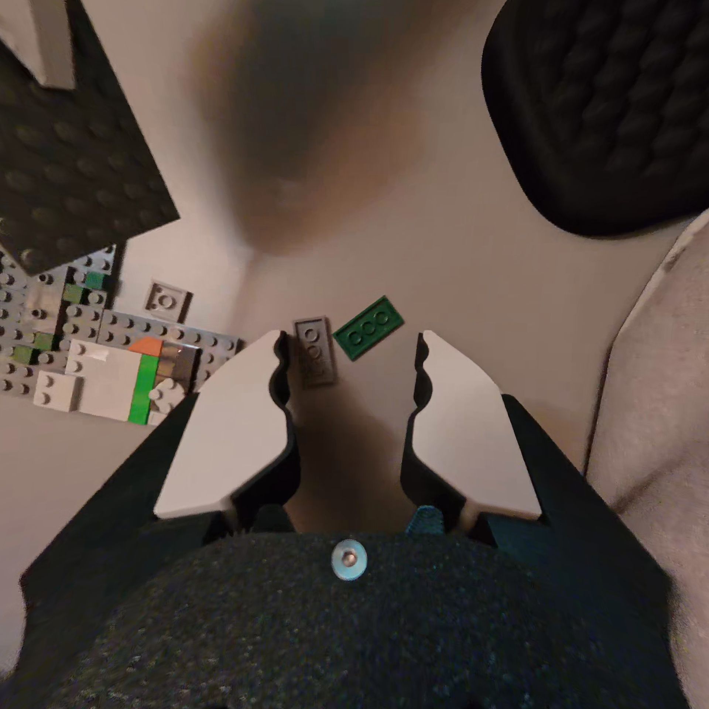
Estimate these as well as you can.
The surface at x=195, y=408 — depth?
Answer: 8.3 centimeters
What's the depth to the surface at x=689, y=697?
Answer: 10.2 centimeters
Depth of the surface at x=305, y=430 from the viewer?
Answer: 14.7 centimeters
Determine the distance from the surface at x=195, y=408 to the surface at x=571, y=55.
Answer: 20.4 centimeters
